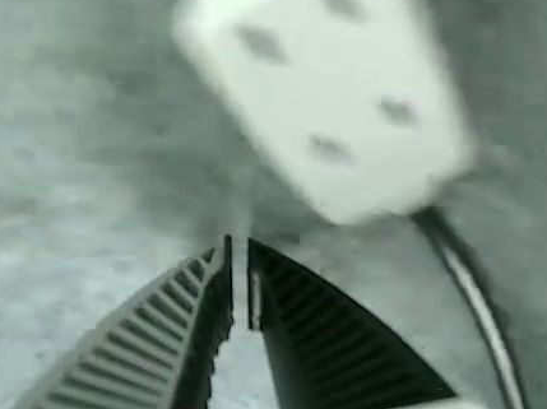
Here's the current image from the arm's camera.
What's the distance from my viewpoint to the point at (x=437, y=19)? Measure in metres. Looks like 0.09 metres.
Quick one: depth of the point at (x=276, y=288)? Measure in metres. The camera is 0.11 metres from the point at (x=276, y=288).
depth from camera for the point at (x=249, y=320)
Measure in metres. Depth: 0.12 metres.
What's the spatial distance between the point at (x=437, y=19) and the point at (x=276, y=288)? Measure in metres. The distance is about 0.05 metres.
